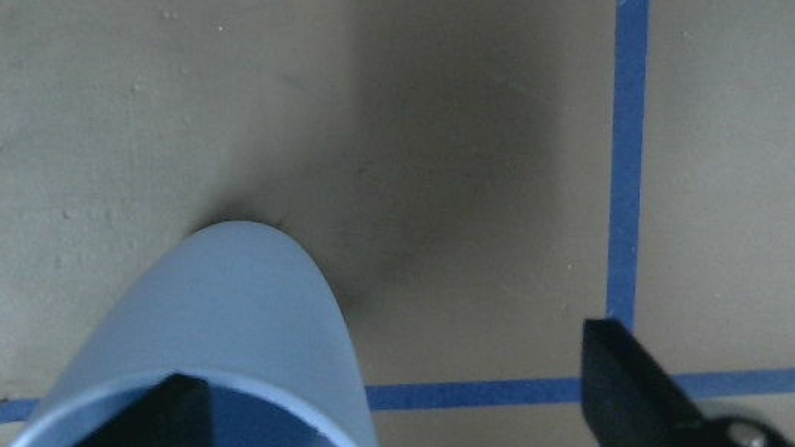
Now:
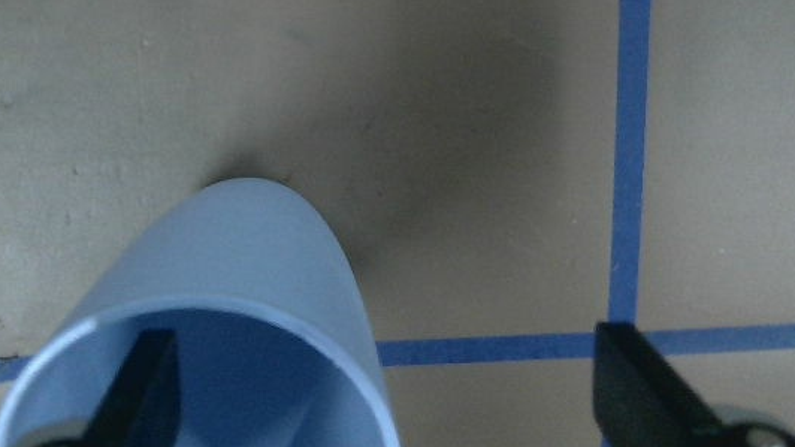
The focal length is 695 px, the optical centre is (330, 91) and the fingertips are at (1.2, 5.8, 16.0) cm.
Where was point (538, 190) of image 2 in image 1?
[534, 236]
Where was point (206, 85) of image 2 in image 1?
[198, 130]
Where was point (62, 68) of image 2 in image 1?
[52, 112]
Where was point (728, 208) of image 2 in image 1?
[725, 253]
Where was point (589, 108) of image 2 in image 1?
[584, 154]
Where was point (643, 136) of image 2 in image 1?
[639, 182]
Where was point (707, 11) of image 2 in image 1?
[704, 57]
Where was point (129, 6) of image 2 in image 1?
[120, 51]
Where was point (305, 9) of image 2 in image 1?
[297, 55]
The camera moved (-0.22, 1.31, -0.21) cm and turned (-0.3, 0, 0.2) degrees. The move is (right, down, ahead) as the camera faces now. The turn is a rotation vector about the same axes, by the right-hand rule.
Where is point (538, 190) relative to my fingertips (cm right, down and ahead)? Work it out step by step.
In image 1: (534, 236)
Lens distortion: small
With the camera's turn undone = (534, 236) rotated by (0.3, 0, -0.2) degrees = (534, 231)
Disparity in y = 231 - 190 = 41 px
Pixels from centre = 231 - 91 = 140 px
Depth = (focal length · move down - pixels from centre · move ahead) / disparity = (695 · 1.31 - 140 · (-0.21)) / 41 = (910.45 - (-29.4)) / 41 = 939.85 / 41 = 22.9 cm
Right of the camera = (x - centre x) · depth / focal length = (538 - 330) · 22.9 / 695 = 6.9 cm
Down from the camera = (y - centre y) · depth / focal length = (190 - 91) · 22.9 / 695 = 3.3 cm
Offset = (right, down, depth) - fingertips = (6.9, 3.3, 22.9) - (1.2, 5.8, 16.0) = (5.7, -2.5, 6.9) cm
Would the fingertips close on that exact spot? no
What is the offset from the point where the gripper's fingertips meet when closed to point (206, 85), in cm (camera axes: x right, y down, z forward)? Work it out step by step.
In image 1: (198, 130)
Lens distortion: small
With the camera's turn undone = (198, 130) rotated by (0.3, 0, -0.2) degrees = (198, 127)
Disparity in y = 127 - 85 = 42 px
Pixels from centre = 127 - 91 = 36 px
Depth = (focal length · move down - pixels from centre · move ahead) / disparity = (695 · 1.31 - 36 · (-0.21)) / 42 = (910.45 - (-7.56)) / 42 = 918.01 / 42 = 21.9 cm
Right of the camera = (x - centre x) · depth / focal length = (206 - 330) · 21.9 / 695 = -3.9 cm
Down from the camera = (y - centre y) · depth / focal length = (85 - 91) · 21.9 / 695 = -0.2 cm
Offset = (right, down, depth) - fingertips = (-3.9, -0.2, 21.9) - (1.2, 5.8, 16.0) = (-5.1, -6.0, 5.9) cm
Would the fingertips close on that exact spot? no
